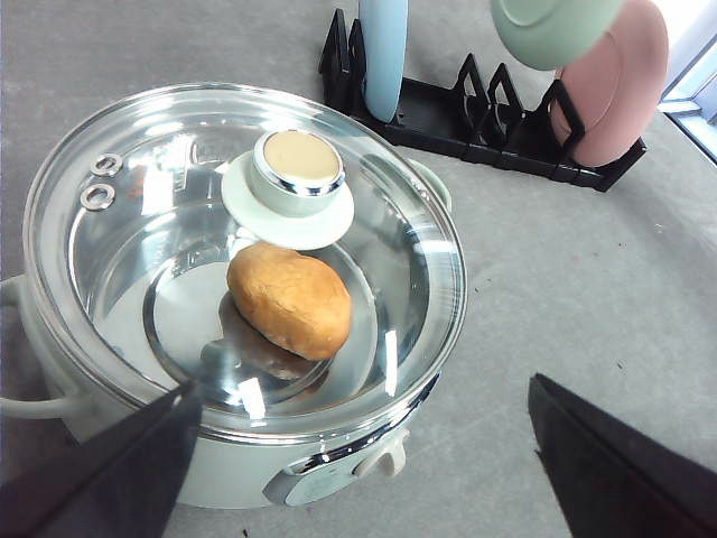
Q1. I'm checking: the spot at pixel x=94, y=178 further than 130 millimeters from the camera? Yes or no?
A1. Yes

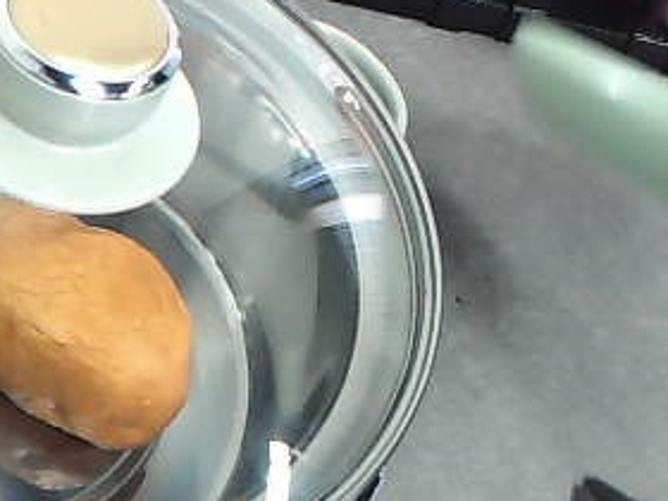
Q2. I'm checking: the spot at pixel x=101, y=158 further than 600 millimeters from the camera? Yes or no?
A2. No

